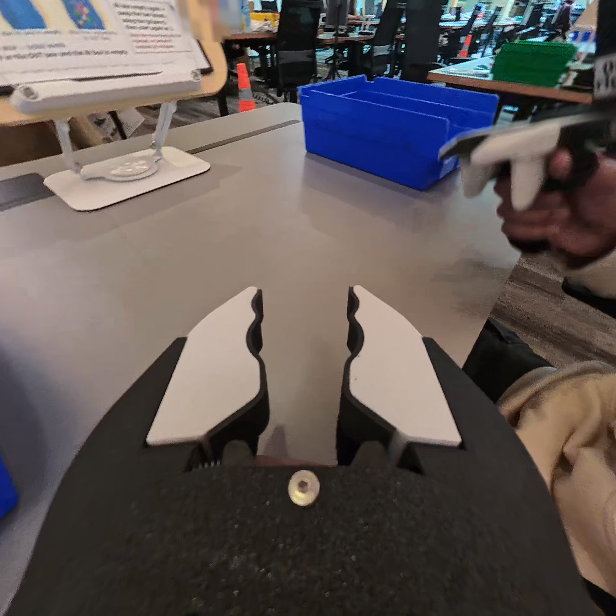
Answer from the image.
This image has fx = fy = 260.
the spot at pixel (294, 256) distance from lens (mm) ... 309
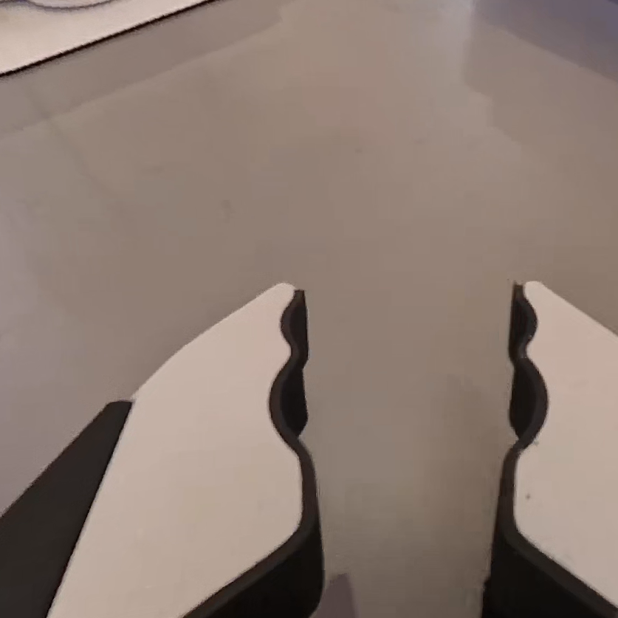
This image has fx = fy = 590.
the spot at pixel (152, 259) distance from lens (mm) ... 291
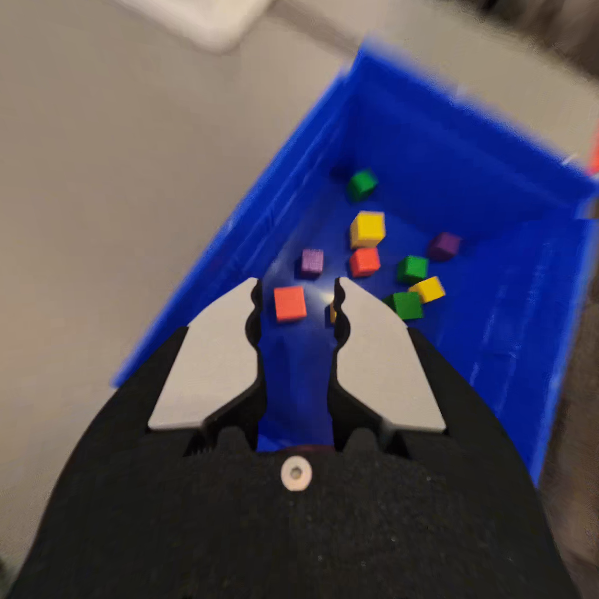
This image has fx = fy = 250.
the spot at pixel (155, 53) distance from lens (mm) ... 284
